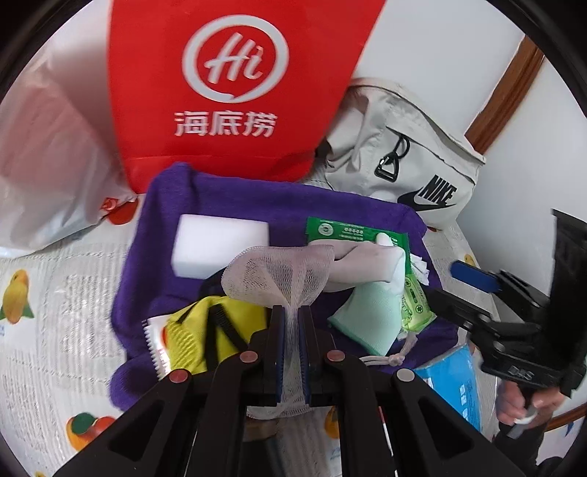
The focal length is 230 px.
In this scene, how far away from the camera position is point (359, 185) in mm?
274

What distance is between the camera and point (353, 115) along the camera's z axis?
9.30 inches

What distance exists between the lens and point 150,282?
15.6 centimetres

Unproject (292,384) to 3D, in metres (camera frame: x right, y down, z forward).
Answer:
(0.002, 0.069, 0.106)

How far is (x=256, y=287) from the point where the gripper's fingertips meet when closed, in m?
0.026

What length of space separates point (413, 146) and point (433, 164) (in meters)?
0.047

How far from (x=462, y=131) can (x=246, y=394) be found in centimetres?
68.5

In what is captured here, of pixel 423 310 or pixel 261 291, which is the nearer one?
pixel 261 291

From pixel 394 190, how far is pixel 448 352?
215 millimetres

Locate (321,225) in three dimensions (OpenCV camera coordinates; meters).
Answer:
(0.037, -0.035, 0.260)

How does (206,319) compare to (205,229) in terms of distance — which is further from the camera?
(205,229)

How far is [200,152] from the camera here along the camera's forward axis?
198 mm

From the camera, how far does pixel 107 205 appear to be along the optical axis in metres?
0.185

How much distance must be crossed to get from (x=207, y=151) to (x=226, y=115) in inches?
1.74

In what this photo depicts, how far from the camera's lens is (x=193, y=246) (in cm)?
17.0

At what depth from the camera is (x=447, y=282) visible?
0.989 feet

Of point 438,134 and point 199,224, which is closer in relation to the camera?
point 199,224

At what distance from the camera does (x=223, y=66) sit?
5.02 inches

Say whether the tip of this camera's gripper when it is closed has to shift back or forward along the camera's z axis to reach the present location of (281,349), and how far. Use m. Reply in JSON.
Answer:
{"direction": "back", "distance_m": 0.048}

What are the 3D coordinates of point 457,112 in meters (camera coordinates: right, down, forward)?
(0.398, -0.338, 0.342)

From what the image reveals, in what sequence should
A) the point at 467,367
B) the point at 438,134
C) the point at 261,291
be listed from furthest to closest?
the point at 438,134 → the point at 467,367 → the point at 261,291

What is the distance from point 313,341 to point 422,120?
11.48 inches

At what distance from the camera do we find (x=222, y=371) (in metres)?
0.066

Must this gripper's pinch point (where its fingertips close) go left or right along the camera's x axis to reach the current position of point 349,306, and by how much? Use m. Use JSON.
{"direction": "right", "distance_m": 0.056}

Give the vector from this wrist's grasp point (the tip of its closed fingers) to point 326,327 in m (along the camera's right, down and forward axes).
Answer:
(0.034, 0.032, 0.068)

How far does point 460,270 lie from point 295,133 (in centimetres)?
21.9

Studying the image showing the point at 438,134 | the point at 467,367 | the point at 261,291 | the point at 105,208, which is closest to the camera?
the point at 261,291
